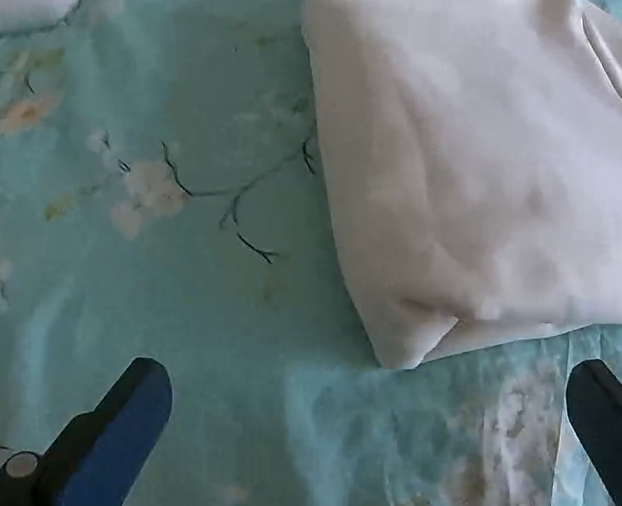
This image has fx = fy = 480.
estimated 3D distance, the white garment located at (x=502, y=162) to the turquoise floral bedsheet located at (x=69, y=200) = 23.8 cm
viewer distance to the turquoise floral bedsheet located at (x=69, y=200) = 25.6 cm
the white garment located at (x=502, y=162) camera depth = 21.0 cm
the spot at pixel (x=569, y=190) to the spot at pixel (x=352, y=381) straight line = 13.8 cm
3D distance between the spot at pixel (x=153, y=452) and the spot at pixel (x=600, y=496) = 20.4 cm
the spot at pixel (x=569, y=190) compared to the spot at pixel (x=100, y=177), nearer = the spot at pixel (x=569, y=190)
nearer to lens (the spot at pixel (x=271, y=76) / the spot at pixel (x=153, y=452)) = the spot at pixel (x=153, y=452)
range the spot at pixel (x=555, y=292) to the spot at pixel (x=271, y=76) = 23.2 cm
